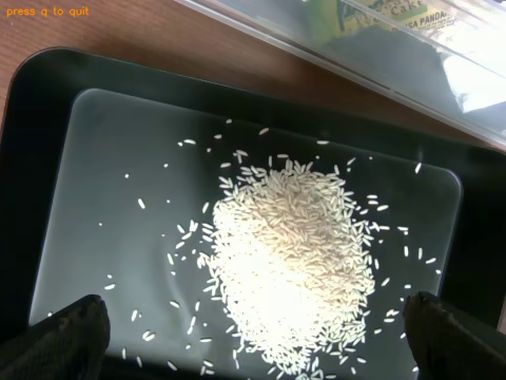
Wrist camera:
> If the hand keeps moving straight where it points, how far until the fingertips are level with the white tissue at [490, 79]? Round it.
5 in
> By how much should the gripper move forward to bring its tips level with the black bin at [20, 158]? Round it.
4 in
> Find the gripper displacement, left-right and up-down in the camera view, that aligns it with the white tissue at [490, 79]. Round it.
right by 5 in, up by 2 in
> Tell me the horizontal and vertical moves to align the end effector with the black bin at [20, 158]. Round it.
left by 5 in, up by 0 in
